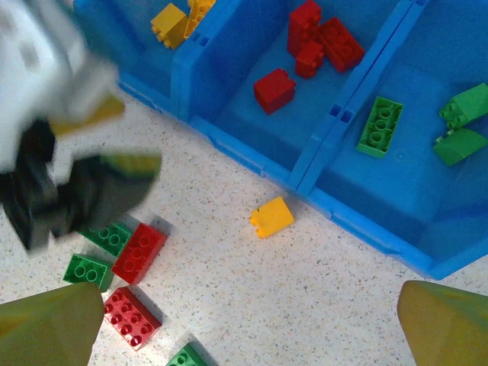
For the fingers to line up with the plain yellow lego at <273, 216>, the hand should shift 0.028m right.
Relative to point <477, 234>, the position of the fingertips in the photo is lower.
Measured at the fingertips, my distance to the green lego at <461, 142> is 0.330m.
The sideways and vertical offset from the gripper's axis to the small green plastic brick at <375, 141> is 0.144m right and 0.031m down.
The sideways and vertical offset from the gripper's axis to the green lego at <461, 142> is 0.229m right and 0.026m down.
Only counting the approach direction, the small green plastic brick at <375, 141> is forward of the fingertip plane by 0.255m.
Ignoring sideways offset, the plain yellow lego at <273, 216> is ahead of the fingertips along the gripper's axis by 0.206m.
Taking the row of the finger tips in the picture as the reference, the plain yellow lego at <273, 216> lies above it.
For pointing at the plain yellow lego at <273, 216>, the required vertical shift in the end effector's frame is down.
